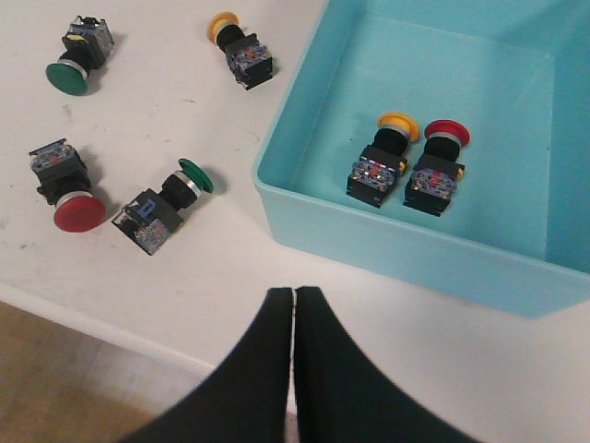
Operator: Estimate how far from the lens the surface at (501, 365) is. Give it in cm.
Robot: Roughly 33.4 cm.
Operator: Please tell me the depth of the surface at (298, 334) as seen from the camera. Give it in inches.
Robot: Roughly 3.8 in.
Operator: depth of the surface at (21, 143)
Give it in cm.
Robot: Roughly 42.2 cm.
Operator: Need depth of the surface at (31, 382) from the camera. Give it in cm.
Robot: Roughly 101.8 cm.
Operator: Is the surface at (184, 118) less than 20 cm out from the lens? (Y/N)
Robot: N.
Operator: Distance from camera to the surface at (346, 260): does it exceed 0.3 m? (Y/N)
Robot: Y.
